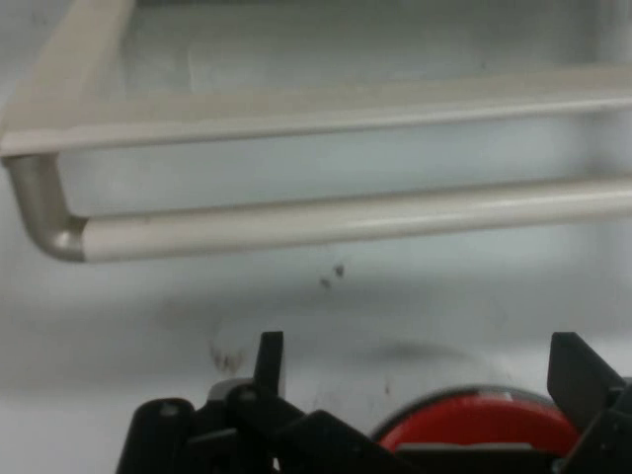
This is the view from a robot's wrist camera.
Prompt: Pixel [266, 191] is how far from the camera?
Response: Its depth is about 40 centimetres.

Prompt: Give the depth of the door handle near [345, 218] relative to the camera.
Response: 27 centimetres.

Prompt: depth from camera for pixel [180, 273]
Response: Maybe 38 centimetres.

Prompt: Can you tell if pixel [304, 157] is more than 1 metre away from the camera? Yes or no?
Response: no

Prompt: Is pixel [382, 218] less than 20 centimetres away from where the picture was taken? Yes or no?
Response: no

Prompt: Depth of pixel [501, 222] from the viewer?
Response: About 27 centimetres.

